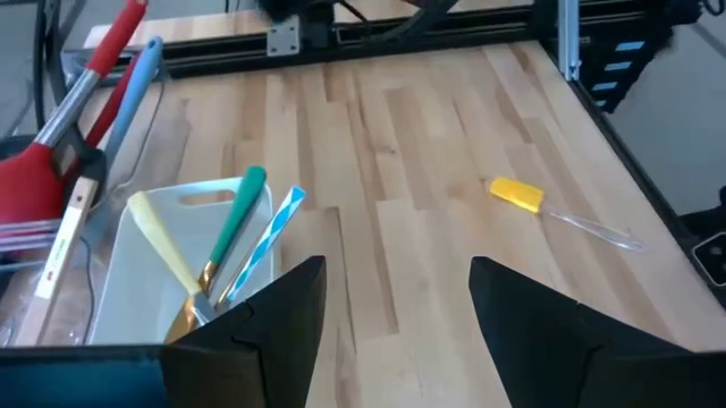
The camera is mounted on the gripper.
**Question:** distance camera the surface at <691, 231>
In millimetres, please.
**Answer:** approx. 401 millimetres

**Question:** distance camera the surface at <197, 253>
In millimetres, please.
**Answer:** approx. 399 millimetres

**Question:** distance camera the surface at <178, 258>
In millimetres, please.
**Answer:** approx. 332 millimetres

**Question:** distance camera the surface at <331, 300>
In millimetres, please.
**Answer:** approx. 372 millimetres

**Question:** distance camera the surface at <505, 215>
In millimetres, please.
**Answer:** approx. 422 millimetres

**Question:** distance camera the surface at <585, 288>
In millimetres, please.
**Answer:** approx. 371 millimetres

